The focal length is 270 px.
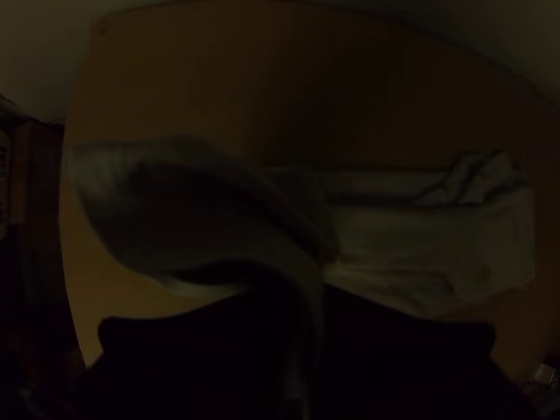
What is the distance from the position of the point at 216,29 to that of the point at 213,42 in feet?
0.065

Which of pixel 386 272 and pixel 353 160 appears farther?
pixel 353 160

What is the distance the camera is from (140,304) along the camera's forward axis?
0.242 metres

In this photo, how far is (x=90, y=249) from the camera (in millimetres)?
236

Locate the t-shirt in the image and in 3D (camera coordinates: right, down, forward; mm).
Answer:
(431, 241), at (149, 31, 235)

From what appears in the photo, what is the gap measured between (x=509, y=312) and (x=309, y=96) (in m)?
0.458

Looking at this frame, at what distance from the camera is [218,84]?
0.255 m

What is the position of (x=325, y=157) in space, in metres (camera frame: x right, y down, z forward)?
(0.046, -0.053, 0.267)

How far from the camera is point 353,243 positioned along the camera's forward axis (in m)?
0.229

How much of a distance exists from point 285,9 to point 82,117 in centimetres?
27.3

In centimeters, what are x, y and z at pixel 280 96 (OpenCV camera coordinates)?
(-0.1, -11.8, 26.3)

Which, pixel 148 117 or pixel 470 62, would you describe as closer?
pixel 148 117

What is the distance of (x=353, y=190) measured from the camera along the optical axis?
26.3 centimetres

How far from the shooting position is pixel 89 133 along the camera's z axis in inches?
9.32

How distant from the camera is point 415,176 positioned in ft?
0.905

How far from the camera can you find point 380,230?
230 millimetres

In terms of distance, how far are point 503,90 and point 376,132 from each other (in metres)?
0.310
